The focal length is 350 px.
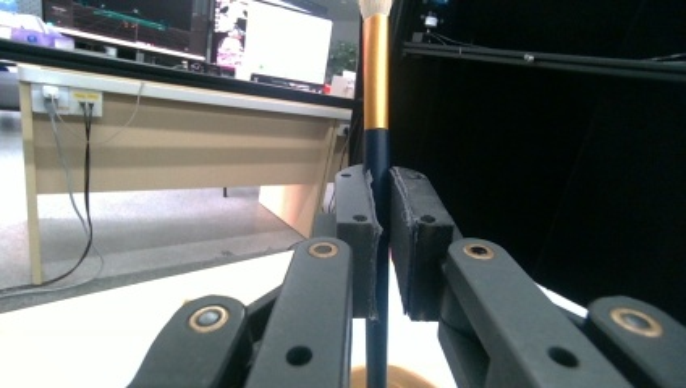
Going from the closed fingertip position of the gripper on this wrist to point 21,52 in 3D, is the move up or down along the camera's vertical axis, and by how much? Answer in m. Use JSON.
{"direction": "up", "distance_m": 0.291}

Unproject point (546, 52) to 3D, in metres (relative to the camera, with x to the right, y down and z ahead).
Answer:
(0.593, -0.415, 1.019)

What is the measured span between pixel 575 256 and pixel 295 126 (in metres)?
1.186

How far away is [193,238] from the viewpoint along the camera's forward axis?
175.0 centimetres

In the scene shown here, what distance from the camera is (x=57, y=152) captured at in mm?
1109

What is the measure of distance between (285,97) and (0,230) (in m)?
1.402

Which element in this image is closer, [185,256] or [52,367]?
[52,367]

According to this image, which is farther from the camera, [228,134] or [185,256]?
[185,256]

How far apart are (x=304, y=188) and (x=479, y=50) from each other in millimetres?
1118

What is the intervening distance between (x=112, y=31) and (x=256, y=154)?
743mm

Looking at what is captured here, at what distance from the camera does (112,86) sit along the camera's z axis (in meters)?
1.120

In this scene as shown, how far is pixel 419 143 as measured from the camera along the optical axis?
53.89 inches

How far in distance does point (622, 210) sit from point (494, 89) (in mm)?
502

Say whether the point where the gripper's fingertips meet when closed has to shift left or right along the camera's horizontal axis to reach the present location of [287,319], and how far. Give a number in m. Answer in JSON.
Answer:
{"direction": "left", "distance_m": 0.019}

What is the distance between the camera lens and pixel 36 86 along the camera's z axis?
3.345 feet

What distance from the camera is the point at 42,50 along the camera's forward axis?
0.734 metres

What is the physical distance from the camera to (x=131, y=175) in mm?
1268

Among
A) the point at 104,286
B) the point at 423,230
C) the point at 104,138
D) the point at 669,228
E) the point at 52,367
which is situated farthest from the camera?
the point at 104,286

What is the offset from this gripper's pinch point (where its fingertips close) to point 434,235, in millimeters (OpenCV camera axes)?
(11, 7, -32)

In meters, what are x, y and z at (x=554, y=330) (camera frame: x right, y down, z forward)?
(0.031, 0.020, 0.052)

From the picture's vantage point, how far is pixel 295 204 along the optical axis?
2.013 meters

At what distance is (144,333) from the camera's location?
0.258m

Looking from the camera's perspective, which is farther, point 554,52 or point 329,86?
point 329,86

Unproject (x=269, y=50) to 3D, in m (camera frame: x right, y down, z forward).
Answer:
(-0.376, -0.732, 1.785)

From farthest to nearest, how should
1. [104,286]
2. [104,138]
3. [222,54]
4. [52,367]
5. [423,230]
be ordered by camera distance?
[222,54], [104,286], [104,138], [52,367], [423,230]

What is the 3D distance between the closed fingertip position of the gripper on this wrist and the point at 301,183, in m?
1.665

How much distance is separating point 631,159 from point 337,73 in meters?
1.504
